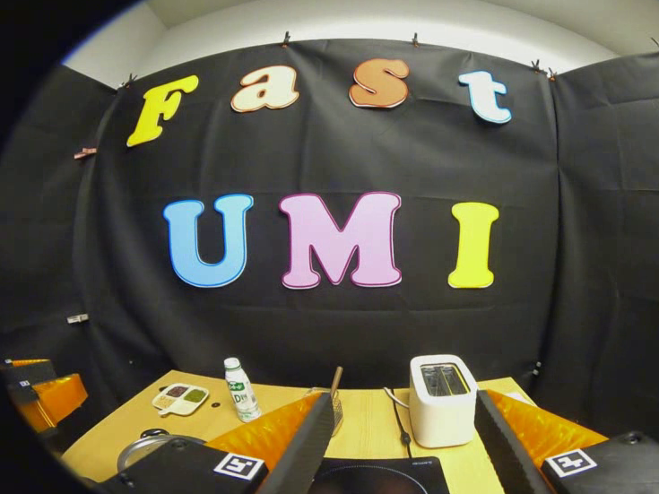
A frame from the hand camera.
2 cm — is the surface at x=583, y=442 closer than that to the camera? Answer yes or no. No.
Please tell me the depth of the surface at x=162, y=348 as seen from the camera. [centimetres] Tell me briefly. 86.5 cm from the camera.
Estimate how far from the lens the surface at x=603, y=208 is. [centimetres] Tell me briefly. About 67.2 cm from the camera.
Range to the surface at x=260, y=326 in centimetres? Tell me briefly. The depth is 92.0 cm.
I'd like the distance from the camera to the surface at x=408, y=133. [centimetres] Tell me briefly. About 90.0 cm from the camera.
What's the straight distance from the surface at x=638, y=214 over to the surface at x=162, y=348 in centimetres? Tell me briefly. 173.6 cm
